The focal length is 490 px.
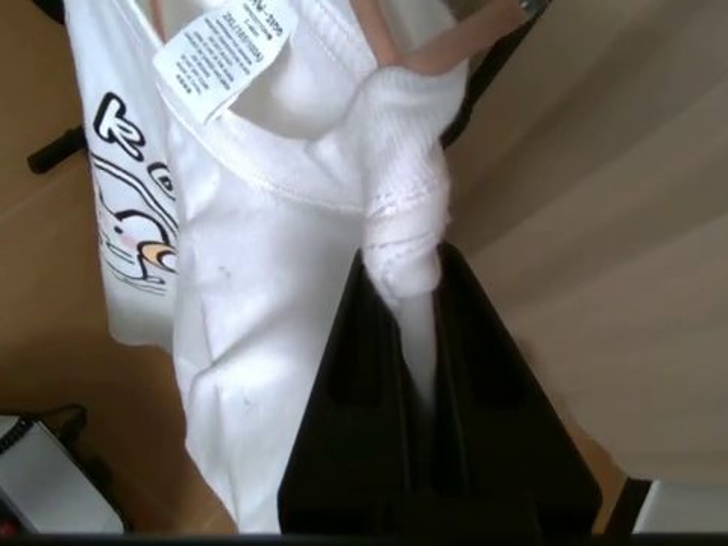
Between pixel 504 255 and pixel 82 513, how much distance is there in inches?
35.06

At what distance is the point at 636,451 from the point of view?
1.158 meters

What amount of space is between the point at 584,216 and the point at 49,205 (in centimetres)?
115.2

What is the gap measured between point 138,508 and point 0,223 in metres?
0.694

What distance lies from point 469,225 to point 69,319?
2.948 feet

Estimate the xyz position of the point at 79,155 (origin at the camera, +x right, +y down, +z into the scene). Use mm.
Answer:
(-690, -286, 1182)

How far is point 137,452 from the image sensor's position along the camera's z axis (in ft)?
3.350

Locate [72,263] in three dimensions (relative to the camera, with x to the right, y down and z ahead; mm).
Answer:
(-661, -23, 1105)

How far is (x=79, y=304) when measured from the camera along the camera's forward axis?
3.551 feet

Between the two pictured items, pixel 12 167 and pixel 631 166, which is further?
pixel 12 167

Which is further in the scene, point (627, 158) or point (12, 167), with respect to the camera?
point (12, 167)

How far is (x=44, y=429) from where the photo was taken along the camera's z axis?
77.8 cm

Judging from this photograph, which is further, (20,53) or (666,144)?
(20,53)

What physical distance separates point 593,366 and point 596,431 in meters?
0.261

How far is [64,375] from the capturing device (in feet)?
3.366

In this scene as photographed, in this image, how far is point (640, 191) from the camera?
72.9 cm

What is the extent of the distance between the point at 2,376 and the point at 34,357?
65mm

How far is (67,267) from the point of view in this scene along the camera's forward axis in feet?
3.601

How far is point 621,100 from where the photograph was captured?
0.661m

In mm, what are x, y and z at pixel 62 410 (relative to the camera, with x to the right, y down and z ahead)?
(-507, 232, 820)

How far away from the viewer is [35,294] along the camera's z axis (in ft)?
3.471
